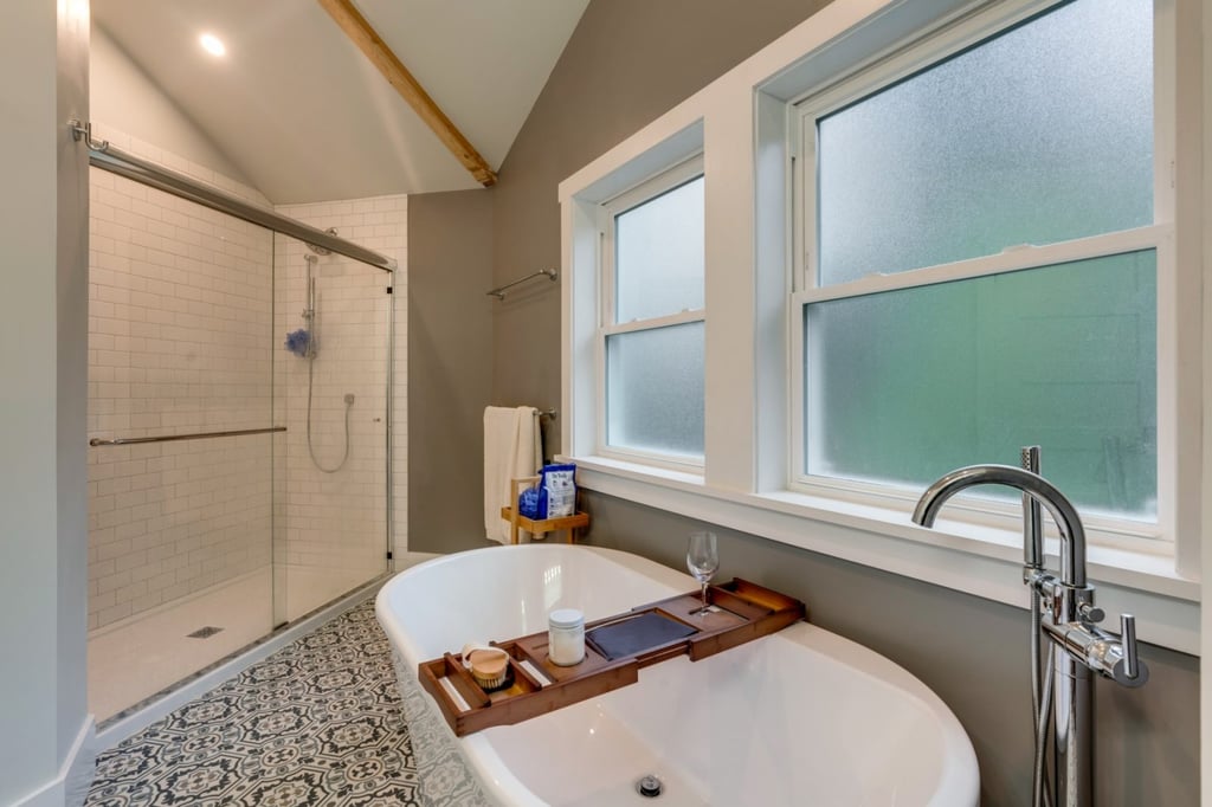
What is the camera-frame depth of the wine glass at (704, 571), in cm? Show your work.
Edges: (700, 531), (705, 612)
Real size across the line of sight ≈ 21.1 cm
Size in pixels = √((705 − 700)² + (612 − 531)²) = 81 px
Focal length ≈ 530 px
Distance = focal length × real size ÷ size in pixels = 530 × 21.1 ÷ 81 = 138.1 cm
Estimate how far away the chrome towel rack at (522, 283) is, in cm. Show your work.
Edges: (488, 296), (557, 271)
Real size across the line of sight ≈ 39.9 cm
Size in pixels = √((557 − 488)² + (296 − 271)²) = 73 px
Distance = focal length × real size ÷ size in pixels = 530 × 39.9 ÷ 73 = 289.7 cm
